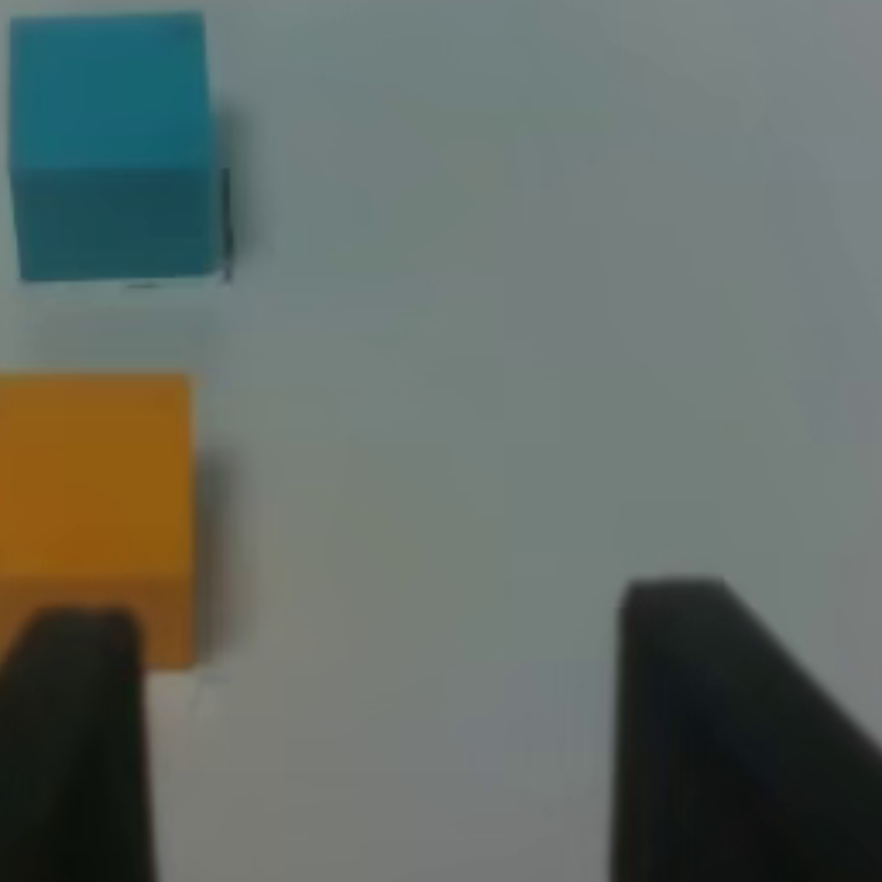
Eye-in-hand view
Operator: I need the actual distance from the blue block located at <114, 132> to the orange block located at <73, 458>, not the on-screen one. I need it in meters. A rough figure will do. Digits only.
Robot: 0.07
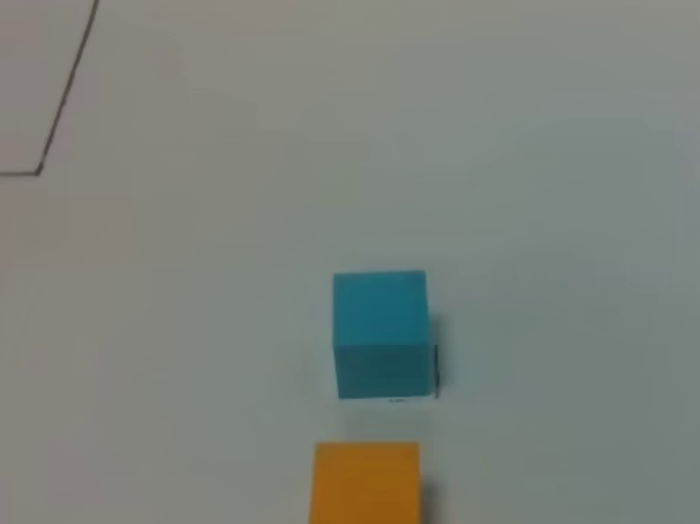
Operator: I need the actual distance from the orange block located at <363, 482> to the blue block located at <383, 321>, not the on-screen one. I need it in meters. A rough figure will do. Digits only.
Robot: 0.08
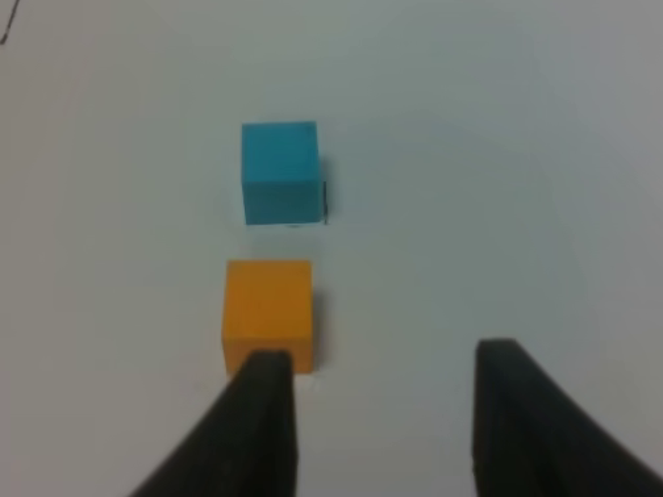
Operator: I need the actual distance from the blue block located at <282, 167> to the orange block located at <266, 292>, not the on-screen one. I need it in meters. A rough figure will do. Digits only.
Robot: 0.07
